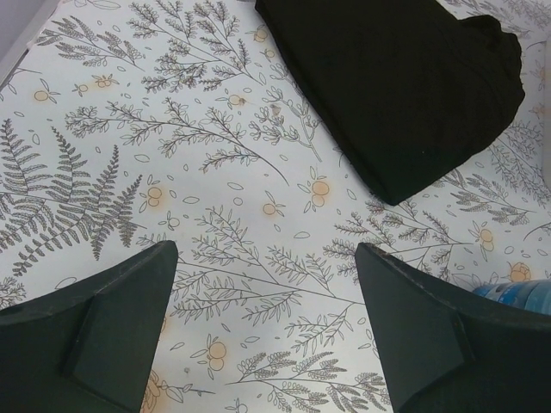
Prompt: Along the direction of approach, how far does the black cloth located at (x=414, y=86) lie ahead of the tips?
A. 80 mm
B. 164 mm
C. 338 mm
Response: B

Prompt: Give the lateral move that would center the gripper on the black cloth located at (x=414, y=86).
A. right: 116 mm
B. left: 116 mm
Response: A

